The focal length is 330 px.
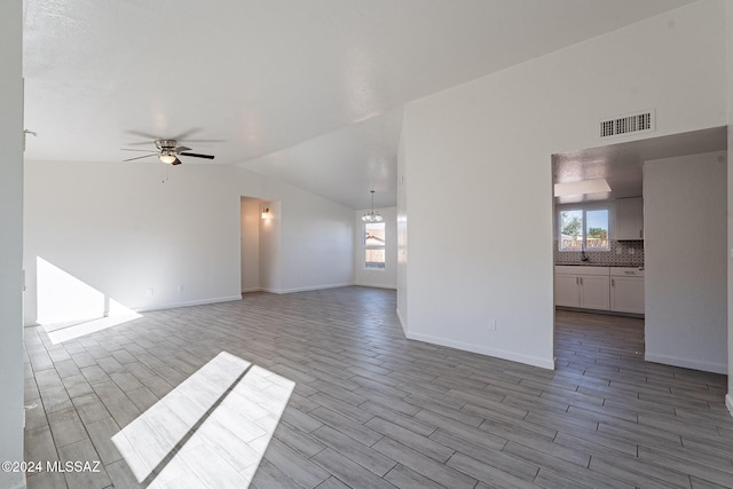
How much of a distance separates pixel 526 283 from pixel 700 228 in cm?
171

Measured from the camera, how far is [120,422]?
237 centimetres

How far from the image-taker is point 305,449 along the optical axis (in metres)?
2.03

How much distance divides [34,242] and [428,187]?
20.7ft

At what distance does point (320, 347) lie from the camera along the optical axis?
4.11m

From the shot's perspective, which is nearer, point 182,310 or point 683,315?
point 683,315

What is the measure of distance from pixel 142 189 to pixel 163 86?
3.89m

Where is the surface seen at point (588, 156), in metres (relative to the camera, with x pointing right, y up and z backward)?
(2.18, 0.87, -3.28)

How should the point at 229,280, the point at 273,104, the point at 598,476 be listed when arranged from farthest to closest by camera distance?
the point at 229,280 → the point at 273,104 → the point at 598,476

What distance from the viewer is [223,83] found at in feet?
11.0

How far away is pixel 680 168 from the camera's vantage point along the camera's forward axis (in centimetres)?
330

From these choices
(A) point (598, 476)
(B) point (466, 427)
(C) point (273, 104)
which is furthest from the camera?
(C) point (273, 104)

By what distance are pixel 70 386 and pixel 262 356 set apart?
1.68m

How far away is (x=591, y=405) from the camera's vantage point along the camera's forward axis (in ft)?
8.36

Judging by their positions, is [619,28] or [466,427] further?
[619,28]

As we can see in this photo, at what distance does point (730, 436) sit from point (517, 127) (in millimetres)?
2885

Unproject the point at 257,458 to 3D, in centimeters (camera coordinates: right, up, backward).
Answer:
(-64, -125, -194)

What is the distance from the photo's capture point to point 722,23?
8.13ft

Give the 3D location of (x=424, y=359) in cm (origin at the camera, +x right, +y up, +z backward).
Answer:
(63, -125, -362)

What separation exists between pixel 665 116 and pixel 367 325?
422cm

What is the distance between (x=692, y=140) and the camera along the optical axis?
9.20ft

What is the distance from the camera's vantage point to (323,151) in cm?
657

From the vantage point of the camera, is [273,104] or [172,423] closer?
[172,423]
